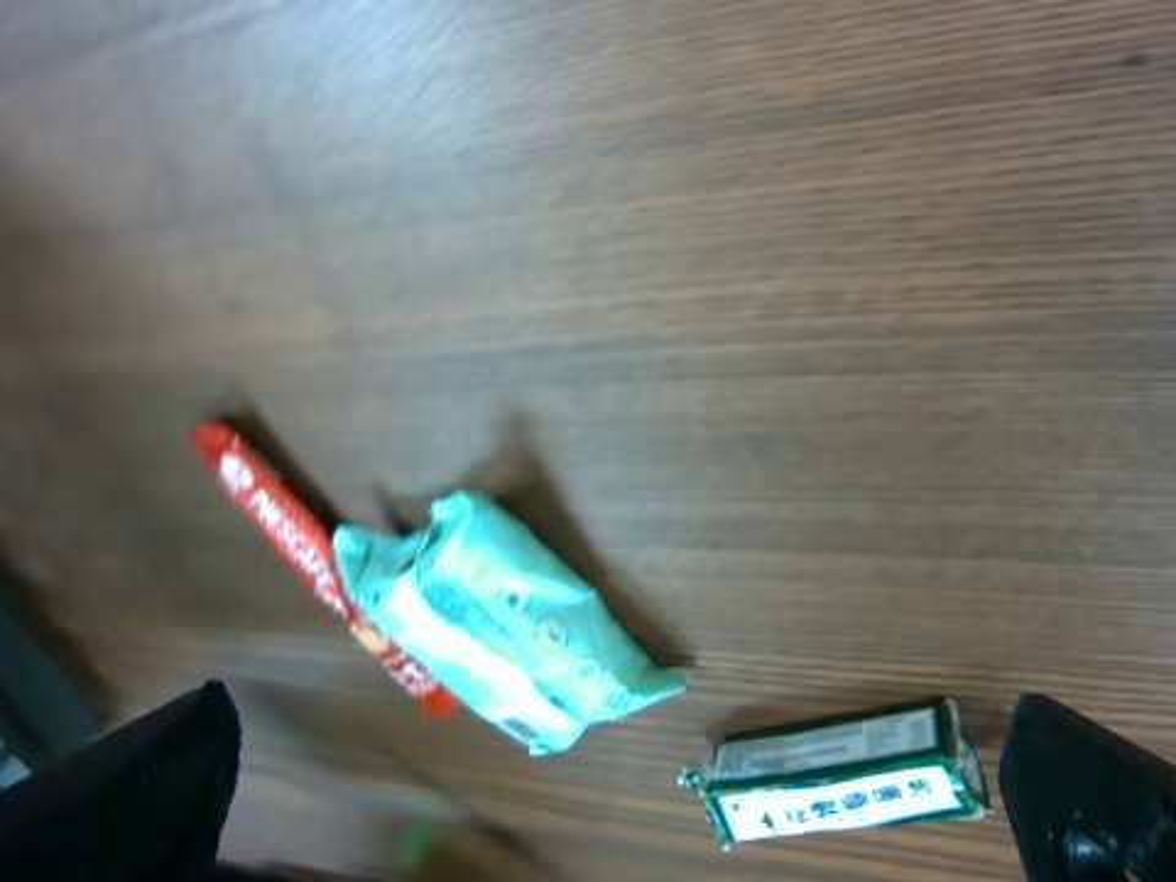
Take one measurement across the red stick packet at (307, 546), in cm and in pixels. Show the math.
Actual size ≈ 15.3 cm
Edge pixels: (201, 423), (449, 710)
Size in the image = √((449 - 201)² + (710 - 423)²) = 379 px
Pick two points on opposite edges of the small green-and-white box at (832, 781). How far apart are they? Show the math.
Actual size ≈ 3.6 cm
Edge pixels: (825, 721), (838, 828)
Size in the image = √((838 - 825)² + (828 - 721)²) = 108 px
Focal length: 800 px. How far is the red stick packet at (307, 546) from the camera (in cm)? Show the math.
Depth = focal length × actual size / size in the image = 800 × 15.3 / 379 = 32.3 cm
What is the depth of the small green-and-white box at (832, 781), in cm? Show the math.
Depth = focal length × actual size / size in the image = 800 × 3.6 / 108 = 26.7 cm
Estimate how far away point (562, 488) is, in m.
0.274
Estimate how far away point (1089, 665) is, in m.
0.255
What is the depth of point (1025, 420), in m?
0.220
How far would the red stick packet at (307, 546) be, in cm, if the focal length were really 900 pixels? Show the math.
Depth = focal length × actual size / size in the image = 900 × 15.3 / 379 = 36.3 cm
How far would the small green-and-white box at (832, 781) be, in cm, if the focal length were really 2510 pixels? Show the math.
Depth = focal length × actual size / size in the image = 2510 × 3.6 / 108 = 83.7 cm
